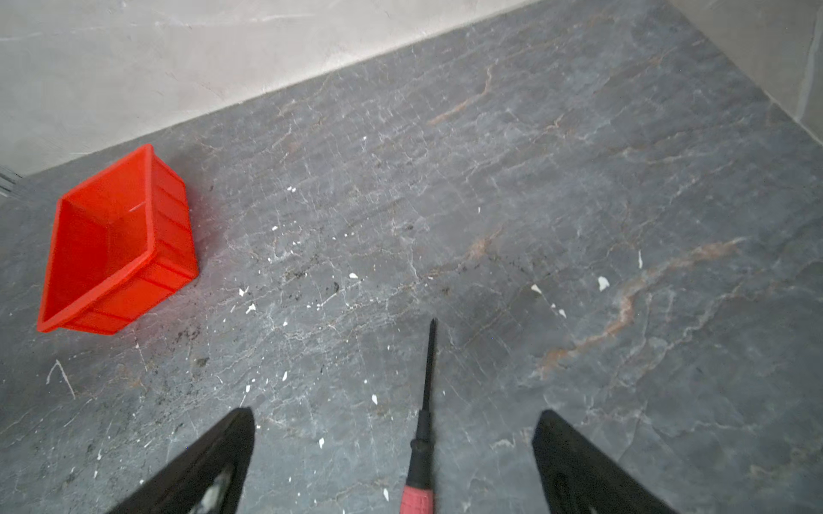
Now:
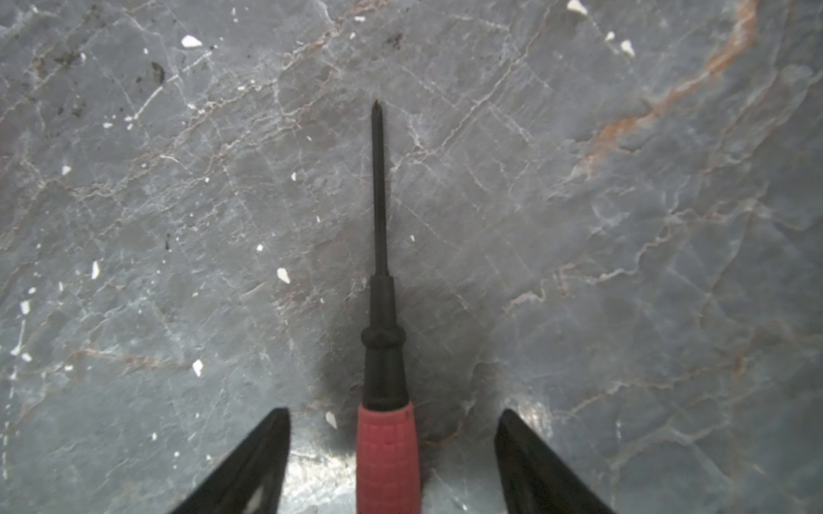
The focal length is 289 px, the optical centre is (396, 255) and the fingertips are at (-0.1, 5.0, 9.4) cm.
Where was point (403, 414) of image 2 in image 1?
[426, 493]
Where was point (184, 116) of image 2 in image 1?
[343, 308]
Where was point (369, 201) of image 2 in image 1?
[423, 368]
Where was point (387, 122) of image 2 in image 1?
[438, 328]
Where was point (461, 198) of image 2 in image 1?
[471, 375]
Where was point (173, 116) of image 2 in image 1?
[338, 307]
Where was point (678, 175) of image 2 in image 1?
[593, 387]
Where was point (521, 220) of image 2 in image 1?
[503, 395]
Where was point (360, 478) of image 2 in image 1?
out of view
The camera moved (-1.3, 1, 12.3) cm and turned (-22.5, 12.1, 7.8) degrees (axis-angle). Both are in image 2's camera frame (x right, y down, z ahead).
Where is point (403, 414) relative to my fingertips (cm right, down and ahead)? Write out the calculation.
In image 1: (426, 493)
Lens distortion: small, but non-square pixels can throw off triangulation
Estimated depth ≈ 9.4 cm
Right of the camera ≈ 0.2 cm
Down from the camera ≈ 4.8 cm
From the fingertips = (right, down, depth) - fingertips = (0.2, 4.8, 9.4) - (-0.1, 5.0, 9.4) = (0.3, -0.2, 0.0) cm
Between the fingers? yes
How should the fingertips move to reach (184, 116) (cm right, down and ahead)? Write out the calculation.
In image 1: (343, 308)
Lens distortion: small
Corrected for the turn = (343, 308) rotated by (22.5, -12.1, -7.8) degrees = (276, 204)
Disparity in x = 276 - 184 = 92 px
Pixels from centre = 276 - 396 = -120 px
Depth = (focal length · move right - pixels from centre · move ahead) / disparity = (289 · (-1.3) - (-120) · 12.3) / 92 = (-375.7 - (-1476)) / 92 = 1100.3 / 92 = 12.0 cm
Right of the camera ≈ -8.8 cm
Down from the camera ≈ -5.4 cm
From the fingertips = (right, down, depth) - fingertips = (-8.8, -5.4, 12.0) - (-0.1, 5.0, 9.4) = (-8.7, -10.4, 2.6) cm
Between the fingers? no
